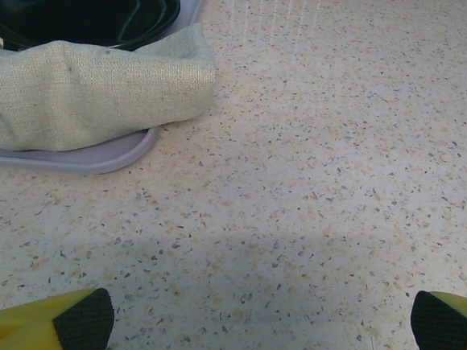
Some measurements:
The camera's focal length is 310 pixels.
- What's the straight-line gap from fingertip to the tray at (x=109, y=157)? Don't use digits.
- One hundred forty-four millimetres.
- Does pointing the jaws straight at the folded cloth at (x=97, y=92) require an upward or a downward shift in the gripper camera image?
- Up.
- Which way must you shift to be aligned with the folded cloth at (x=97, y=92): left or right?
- Left.
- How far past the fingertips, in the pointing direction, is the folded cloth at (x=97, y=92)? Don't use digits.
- One hundred one millimetres.
